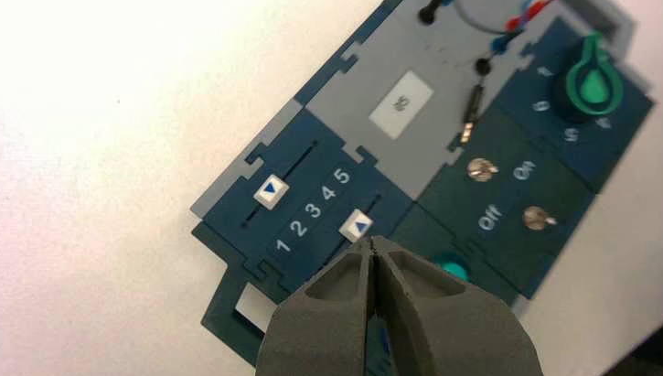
What is the depth separation between the spot at pixel (251, 197) and the spot at pixel (74, 186), the farther of the two? I need it in cm. Number only. 7
Depth estimate for the twin top slider cap near (272, 189), please. I need it in cm. Number only. 24
What distance separates the spot at pixel (244, 244) from the spot at pixel (74, 186)? I need it in cm. Number only. 17
How long would a straight line from the spot at pixel (153, 220) to the twin top slider cap near (272, 189) be? I need it in cm. Number only. 14
